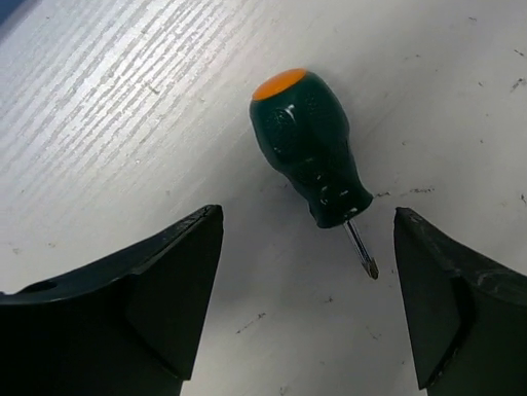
The screwdriver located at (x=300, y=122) within 2.4 inches of the fingers' ends? (yes/no)
Yes
